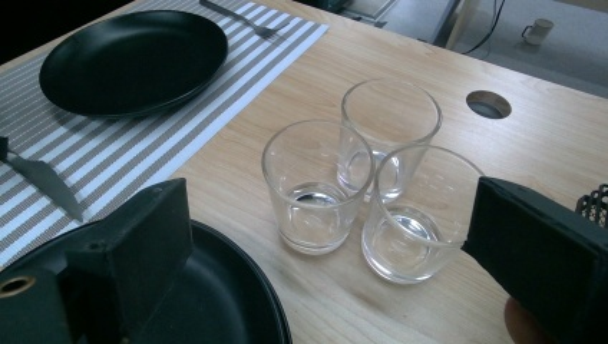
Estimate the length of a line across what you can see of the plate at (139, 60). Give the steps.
Physical size ≈ 20.6 cm
Opposite edges: (41, 80), (226, 49)
Size in pixels = √((226 - 41)² + (80 - 49)²) = 188 px
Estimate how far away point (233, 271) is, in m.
0.22
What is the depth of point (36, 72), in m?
0.39
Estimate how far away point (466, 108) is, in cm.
35.6
